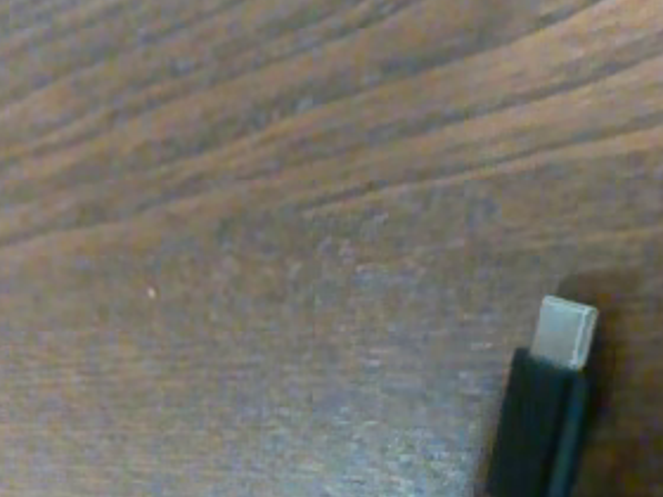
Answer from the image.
Tell me how far into the scene the point at <358, 280> sits, measured from the camera. Use a full sentence. -> The estimated depth of the point at <358, 280> from the camera is 112 mm.
Give the pixel coordinates of the table. -> <62, 159>
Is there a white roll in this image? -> No
